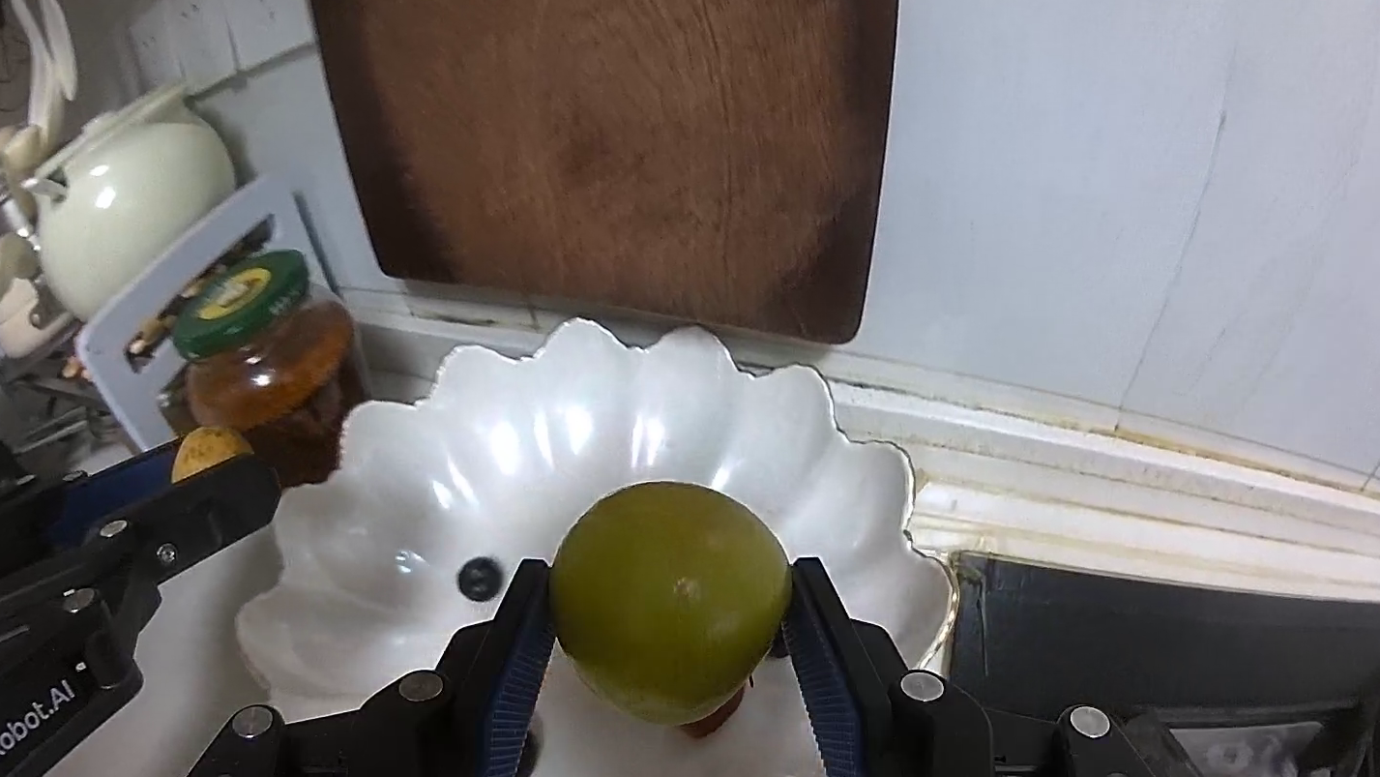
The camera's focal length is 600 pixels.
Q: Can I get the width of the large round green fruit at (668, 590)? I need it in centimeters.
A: The span of the large round green fruit at (668, 590) from edge to edge is 4.2 cm.
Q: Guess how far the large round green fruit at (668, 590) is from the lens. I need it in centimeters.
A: Seen from the camera, the large round green fruit at (668, 590) lies at a depth of 9.7 cm.
